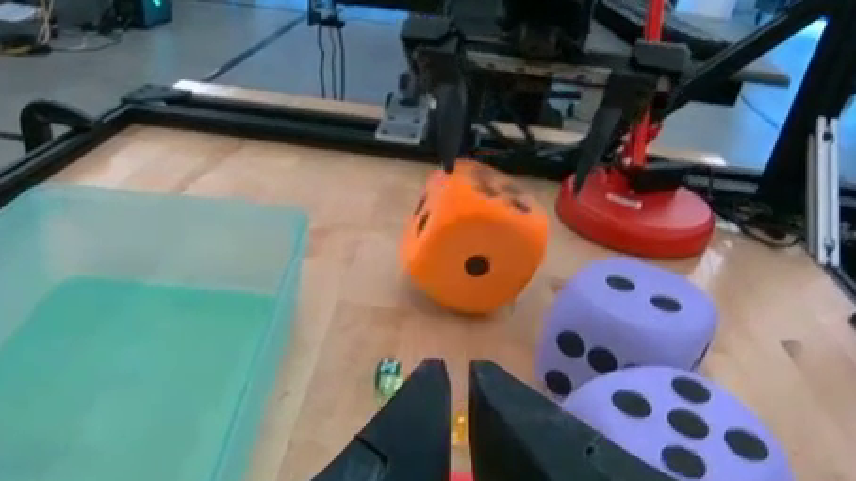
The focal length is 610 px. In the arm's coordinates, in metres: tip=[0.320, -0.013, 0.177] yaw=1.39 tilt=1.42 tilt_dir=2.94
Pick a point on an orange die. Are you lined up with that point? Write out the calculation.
Orange die: at (476, 238)
Going straight down, the gripper lands: below the image
Error right in the image ≈ 0.048 m
Error up in the image ≈ 0.272 m
Image right, in the arm's axes = (cos(yaw), sin(yaw)) = (cos(1.39), sin(1.39)) = (0.180, 0.984)
Image up, in the arm's axes = (-sin(yaw), cos(yaw)) = (-0.984, 0.180)
Move = error right × image right + error up × image up = 0.048 × (0.180, 0.984) + 0.272 × (-0.984, 0.180) = (-0.259, 0.096) m
New position = tip + move = (0.320, -0.013) + (-0.259, 0.096) = (0.061, 0.083) m
Distance to move = √((-0.259)² + 0.096²) = 0.276 m
Lined up (within 0.02 m)? 0.276 ≥ 0.02, so no
